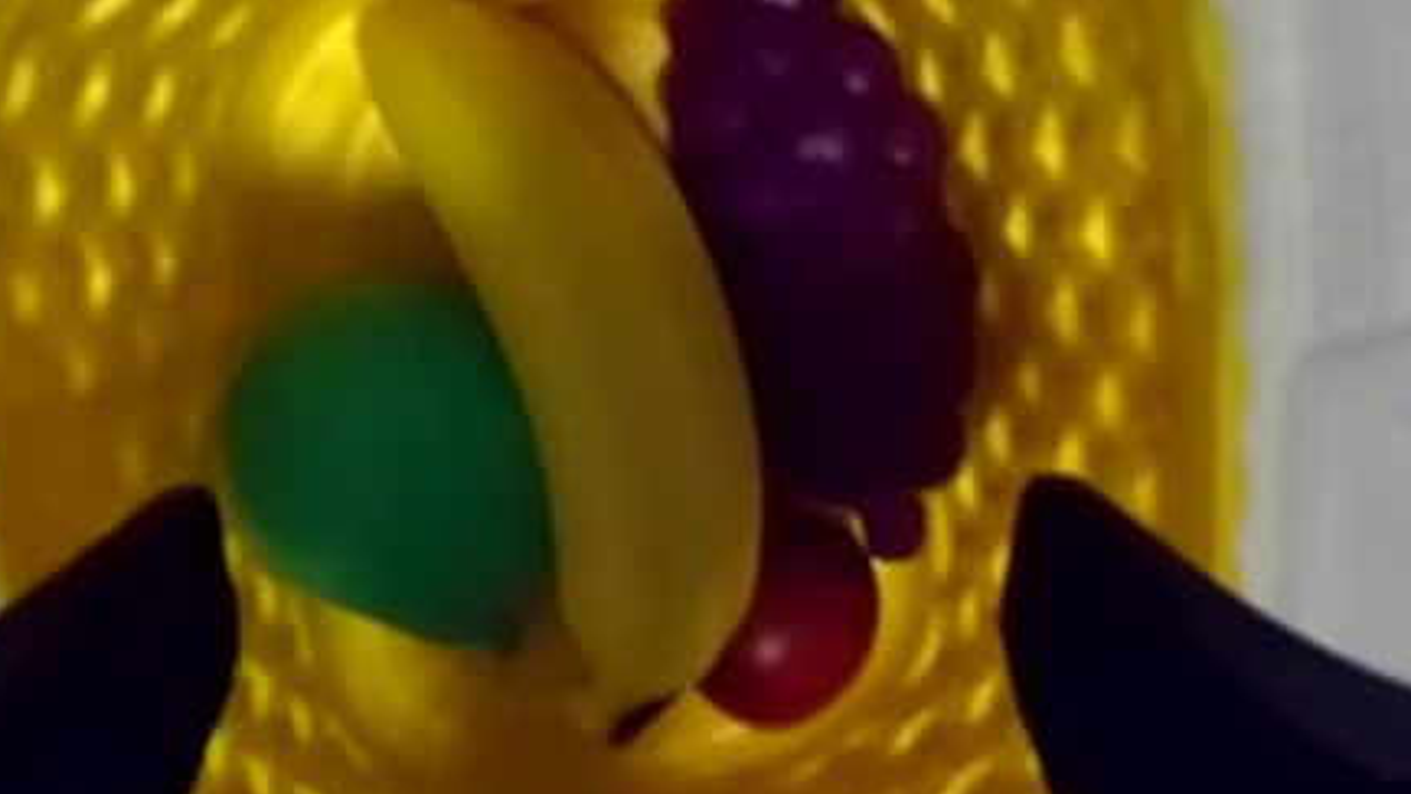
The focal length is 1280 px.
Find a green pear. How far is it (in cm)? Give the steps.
Location: (373, 455)
Edge pixels: (366, 284), (400, 629)
Apparent span = sqrt((400 - 366)**2 + (629 - 284)**2) = 347 px
True span ~ 5.9 cm
Depth = focal length * true span / apparent span = 1280 * 5.9 / 347 = 21.8 cm
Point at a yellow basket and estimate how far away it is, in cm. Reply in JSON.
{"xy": [60, 122], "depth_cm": 16.3}
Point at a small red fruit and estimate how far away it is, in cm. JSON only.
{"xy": [801, 625], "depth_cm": 22.6}
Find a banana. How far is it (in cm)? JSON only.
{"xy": [576, 351], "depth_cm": 19.0}
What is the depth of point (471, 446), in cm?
19.9
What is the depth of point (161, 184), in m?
0.194
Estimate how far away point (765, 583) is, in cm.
22.6
